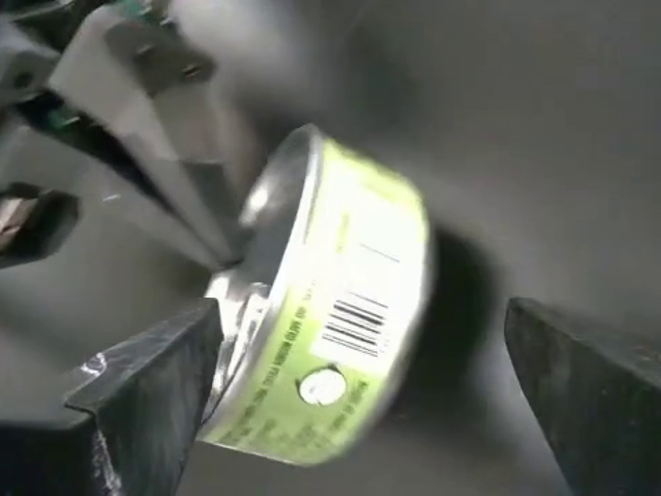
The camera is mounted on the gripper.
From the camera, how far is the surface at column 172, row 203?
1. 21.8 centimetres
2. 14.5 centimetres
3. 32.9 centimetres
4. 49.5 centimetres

2

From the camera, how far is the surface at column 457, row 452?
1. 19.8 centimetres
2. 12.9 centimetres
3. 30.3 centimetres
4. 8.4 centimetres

2

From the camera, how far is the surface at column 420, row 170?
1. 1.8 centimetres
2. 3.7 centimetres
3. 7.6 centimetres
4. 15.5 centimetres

4

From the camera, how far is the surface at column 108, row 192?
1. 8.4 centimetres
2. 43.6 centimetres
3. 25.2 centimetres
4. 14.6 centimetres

4

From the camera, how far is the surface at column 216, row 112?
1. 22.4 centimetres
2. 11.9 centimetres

1

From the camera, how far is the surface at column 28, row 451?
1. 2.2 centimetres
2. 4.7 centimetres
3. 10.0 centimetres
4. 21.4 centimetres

2

